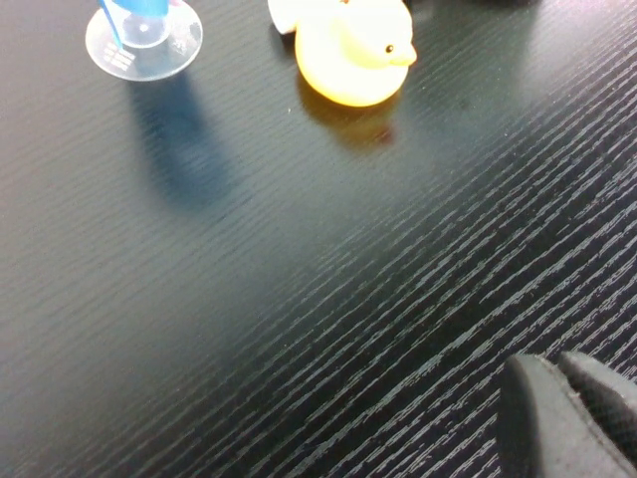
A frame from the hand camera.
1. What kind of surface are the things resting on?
A dark, wood-grained tabletop
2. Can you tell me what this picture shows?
A yellow toy duck and a clear and blue object with a round base sit near the top of a dark wood-grain surface, with part of a dark gripper at the lower right.
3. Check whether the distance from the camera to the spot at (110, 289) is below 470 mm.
Yep.
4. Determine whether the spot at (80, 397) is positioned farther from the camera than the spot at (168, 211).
Nope.
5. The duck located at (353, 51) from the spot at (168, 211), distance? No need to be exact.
In the real scene, the duck located at (353, 51) and the spot at (168, 211) are separated by 95 mm, point to point.
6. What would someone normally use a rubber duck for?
It is normally a toy for children to play with, often in the bath.
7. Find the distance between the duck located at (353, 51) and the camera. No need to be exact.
The duck located at (353, 51) is at a depth of 236 mm.
